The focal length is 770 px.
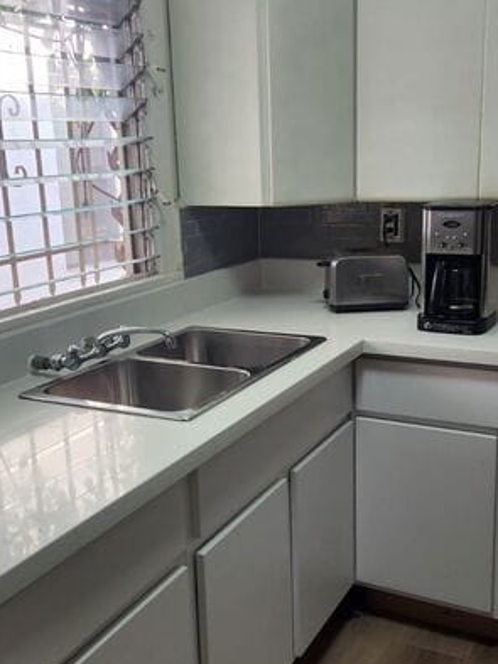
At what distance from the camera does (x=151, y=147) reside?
219cm

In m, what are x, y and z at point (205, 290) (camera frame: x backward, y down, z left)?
(-2.46, -0.13, 0.14)

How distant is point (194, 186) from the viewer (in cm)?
228

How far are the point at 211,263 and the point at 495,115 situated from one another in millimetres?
965

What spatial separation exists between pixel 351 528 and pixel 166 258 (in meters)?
0.95

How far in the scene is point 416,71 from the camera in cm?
216

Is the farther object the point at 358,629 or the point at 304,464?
the point at 358,629

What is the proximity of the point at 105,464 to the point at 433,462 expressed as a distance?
1.06 meters

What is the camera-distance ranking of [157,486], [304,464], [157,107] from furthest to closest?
1. [157,107]
2. [304,464]
3. [157,486]

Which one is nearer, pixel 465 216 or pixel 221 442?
pixel 221 442

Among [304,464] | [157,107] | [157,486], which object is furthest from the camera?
[157,107]

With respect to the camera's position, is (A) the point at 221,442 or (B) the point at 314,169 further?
(B) the point at 314,169

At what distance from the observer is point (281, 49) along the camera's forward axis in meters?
2.11

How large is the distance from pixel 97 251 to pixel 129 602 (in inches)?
41.9

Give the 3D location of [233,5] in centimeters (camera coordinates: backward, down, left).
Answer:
(-210, -89, 4)

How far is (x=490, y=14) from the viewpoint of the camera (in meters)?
2.02

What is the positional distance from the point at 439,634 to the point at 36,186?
1.64 meters

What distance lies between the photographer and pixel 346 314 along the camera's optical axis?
2.32m

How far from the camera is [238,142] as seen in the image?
2.19m

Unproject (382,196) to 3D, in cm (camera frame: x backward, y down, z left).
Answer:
(-228, -40, -39)

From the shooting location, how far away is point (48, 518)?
3.64 ft

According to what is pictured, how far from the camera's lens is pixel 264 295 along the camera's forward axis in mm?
2661

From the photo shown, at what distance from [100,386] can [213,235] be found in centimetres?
83
